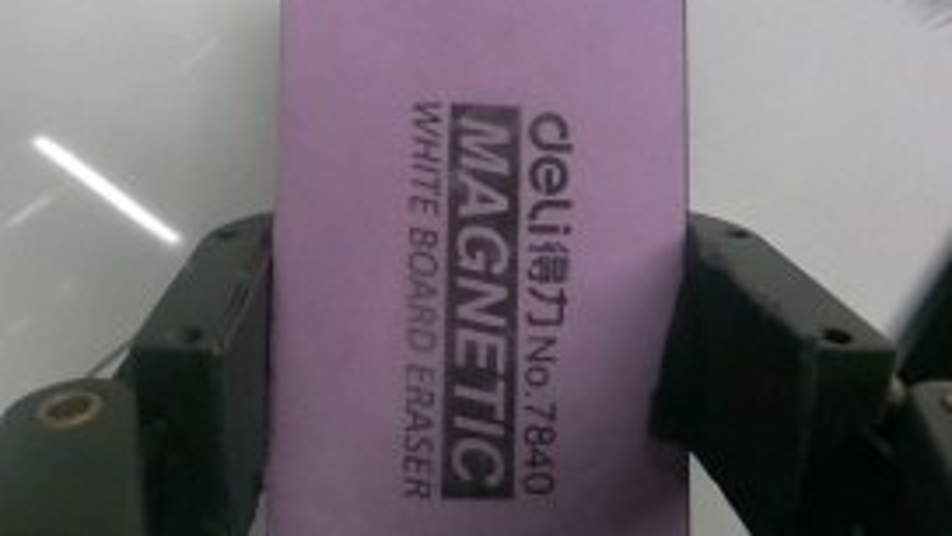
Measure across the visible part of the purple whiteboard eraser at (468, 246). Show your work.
True span: about 4.6 cm
Edges: (274, 246), (680, 246)
Apparent span = 680 - 274 = 406 px
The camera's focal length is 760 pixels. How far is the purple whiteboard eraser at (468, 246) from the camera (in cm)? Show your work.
Distance = focal length * true span / apparent span = 760 * 4.6 / 406 = 8.6 cm
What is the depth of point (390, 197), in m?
0.084
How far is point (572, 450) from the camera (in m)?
0.085
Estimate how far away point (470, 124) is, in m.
0.084
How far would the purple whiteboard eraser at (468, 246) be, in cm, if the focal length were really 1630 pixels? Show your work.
Distance = focal length * true span / apparent span = 1630 * 4.6 / 406 = 18.5 cm
